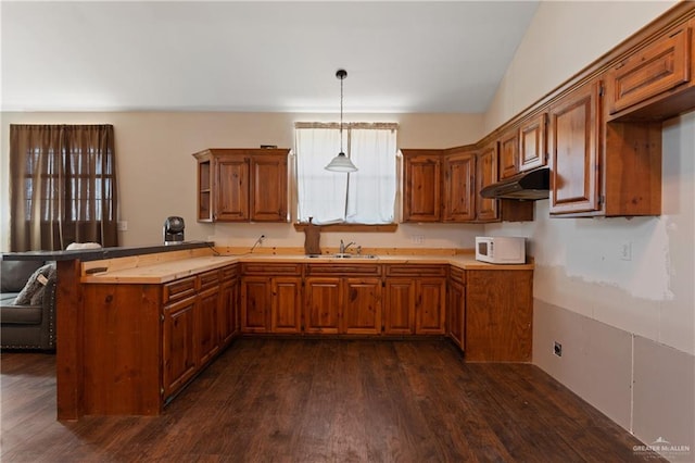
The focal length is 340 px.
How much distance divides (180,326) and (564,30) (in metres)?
3.89

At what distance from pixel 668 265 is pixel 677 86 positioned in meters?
0.97

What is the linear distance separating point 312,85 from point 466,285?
290 cm

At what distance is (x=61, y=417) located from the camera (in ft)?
7.44

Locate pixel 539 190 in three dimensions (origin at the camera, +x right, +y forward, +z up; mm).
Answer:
(1473, 2613, 313)

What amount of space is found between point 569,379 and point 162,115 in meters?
5.46

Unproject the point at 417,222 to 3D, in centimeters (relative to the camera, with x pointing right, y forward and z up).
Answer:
(89, 433, 12)

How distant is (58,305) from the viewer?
2236 millimetres

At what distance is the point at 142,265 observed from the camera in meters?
2.91

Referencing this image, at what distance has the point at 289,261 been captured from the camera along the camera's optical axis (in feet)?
12.7

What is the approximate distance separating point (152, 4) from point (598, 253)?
439 cm

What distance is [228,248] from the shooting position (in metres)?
4.56

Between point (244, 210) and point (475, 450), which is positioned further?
point (244, 210)

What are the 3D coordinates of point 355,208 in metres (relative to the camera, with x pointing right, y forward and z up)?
(0.11, 4.53, 0.31)

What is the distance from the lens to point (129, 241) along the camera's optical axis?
4.68 metres

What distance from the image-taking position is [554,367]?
2936mm

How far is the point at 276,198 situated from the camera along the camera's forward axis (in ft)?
14.0

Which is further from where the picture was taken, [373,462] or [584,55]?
[584,55]

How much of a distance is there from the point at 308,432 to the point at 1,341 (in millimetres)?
3419

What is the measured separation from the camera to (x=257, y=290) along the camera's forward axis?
3910 mm

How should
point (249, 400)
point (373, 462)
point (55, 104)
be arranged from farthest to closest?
point (55, 104) → point (249, 400) → point (373, 462)

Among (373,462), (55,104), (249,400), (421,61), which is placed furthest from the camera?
(55,104)

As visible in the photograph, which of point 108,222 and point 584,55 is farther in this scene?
point 108,222
